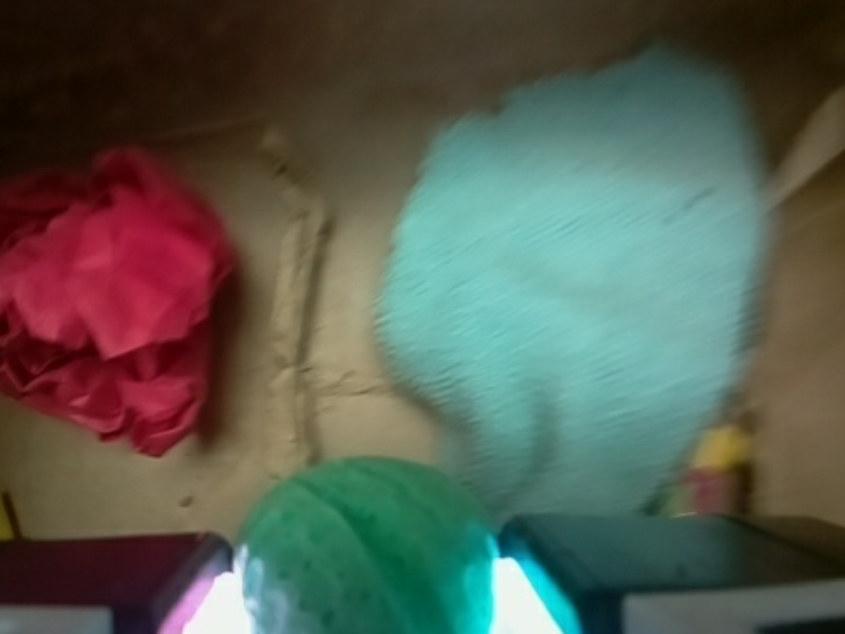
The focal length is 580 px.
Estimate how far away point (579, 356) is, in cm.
9.9
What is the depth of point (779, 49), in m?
0.129
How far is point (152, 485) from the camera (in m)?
0.140
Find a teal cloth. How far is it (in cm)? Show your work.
Pixel: (582, 232)
Edges: (394, 243), (747, 316)
Apparent size = √((747 − 394)² + (316 − 243)²) = 360 px
True size ≈ 6.5 cm
Depth = focal length × true size / apparent size = 580 × 6.5 / 360 = 10.5 cm
